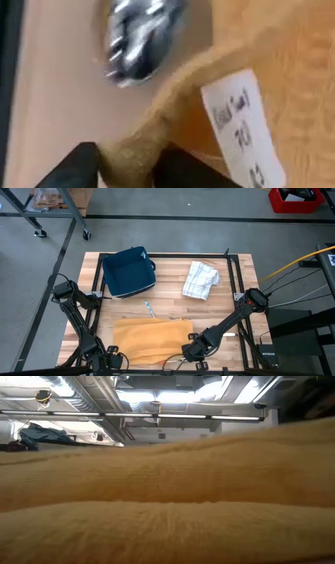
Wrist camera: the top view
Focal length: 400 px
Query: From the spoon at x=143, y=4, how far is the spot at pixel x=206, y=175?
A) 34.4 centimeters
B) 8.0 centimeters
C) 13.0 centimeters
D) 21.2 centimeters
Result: B
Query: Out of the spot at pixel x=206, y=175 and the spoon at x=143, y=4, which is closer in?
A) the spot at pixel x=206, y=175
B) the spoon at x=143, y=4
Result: A
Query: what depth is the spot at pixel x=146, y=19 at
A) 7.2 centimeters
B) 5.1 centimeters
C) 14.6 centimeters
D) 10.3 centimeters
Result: C
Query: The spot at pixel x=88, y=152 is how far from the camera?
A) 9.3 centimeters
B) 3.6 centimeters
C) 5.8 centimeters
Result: A
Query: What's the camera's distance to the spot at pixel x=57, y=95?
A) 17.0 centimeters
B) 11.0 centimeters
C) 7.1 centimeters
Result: A
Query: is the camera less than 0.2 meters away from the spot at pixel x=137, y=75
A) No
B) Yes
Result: B
